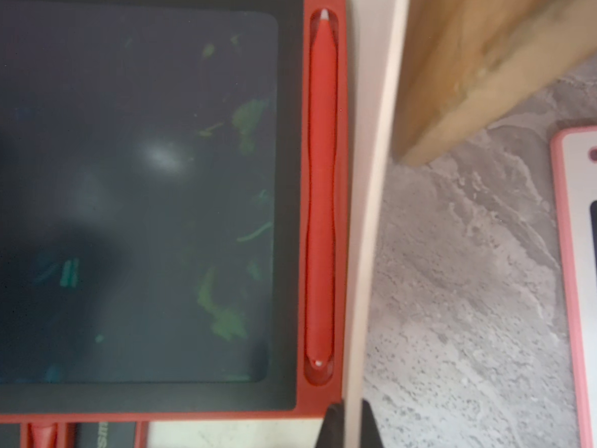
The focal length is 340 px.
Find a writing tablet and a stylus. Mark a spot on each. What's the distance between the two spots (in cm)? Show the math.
Writing tablet: pixel (85, 200), depth ≈ 11.3 cm
Stylus: pixel (321, 253), depth ≈ 12.0 cm
Difference across the image ≈ 8.0 cm
Depth difference = 12.0 - 11.3 = 0.7 cm
Straight-line distance = √(difference across the image² + depth difference²) = √(8.0² + 0.7²) = 8.0 cm
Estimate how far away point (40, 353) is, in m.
0.11
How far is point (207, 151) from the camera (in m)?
0.12
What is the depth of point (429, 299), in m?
0.14
